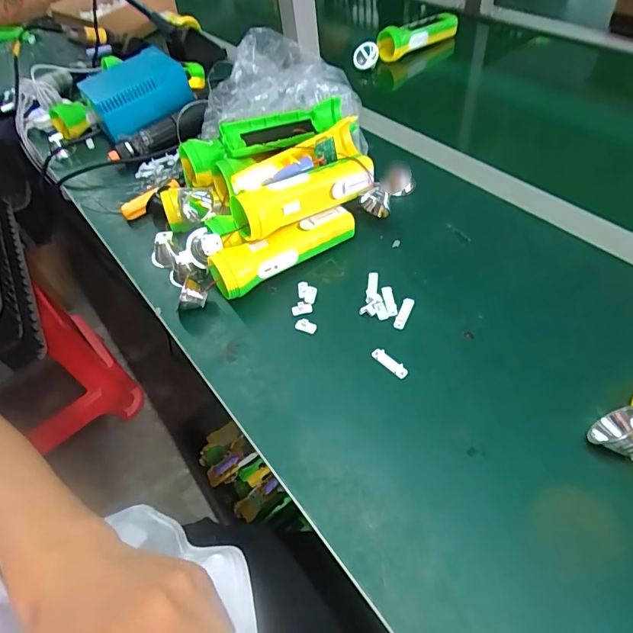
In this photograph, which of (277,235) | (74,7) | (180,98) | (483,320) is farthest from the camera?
(74,7)

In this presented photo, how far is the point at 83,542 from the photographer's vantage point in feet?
0.807

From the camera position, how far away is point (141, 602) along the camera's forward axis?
0.200 metres

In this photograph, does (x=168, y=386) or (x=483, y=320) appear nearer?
(x=483, y=320)

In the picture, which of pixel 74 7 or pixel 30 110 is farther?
pixel 74 7

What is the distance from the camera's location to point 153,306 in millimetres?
483

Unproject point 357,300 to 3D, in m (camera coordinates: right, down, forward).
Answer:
(0.042, -0.016, 0.450)

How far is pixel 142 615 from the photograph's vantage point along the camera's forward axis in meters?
0.194

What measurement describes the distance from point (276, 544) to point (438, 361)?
0.271 m

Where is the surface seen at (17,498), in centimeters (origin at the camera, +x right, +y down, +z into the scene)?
(-18.1, 11.0, 26.8)

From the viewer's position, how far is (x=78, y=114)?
2.390 feet

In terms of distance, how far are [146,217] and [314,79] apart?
314mm

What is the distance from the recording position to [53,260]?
149.9cm

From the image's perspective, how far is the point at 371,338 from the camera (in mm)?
425

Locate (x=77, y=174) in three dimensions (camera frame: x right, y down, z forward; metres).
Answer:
(-0.363, -0.216, 0.671)

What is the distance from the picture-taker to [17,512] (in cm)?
25.8

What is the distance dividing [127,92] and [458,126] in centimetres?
80.5

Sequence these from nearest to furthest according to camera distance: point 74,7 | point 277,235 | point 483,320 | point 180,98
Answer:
1. point 483,320
2. point 277,235
3. point 180,98
4. point 74,7

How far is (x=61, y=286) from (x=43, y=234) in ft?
0.693

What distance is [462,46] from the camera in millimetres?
923

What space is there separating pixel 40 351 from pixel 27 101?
463 millimetres

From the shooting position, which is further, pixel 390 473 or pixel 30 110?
pixel 30 110

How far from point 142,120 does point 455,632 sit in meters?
0.733
